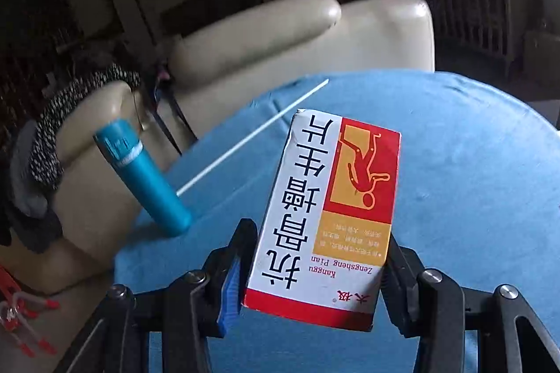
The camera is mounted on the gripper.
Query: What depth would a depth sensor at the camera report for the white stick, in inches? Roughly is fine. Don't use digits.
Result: Twenty-three inches
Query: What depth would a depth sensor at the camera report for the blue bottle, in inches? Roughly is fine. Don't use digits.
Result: Twelve inches
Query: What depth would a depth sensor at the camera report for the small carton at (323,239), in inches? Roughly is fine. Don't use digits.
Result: Four inches
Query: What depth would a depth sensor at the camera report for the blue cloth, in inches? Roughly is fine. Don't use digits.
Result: Thirteen inches
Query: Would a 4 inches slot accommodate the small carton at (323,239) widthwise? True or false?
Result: True
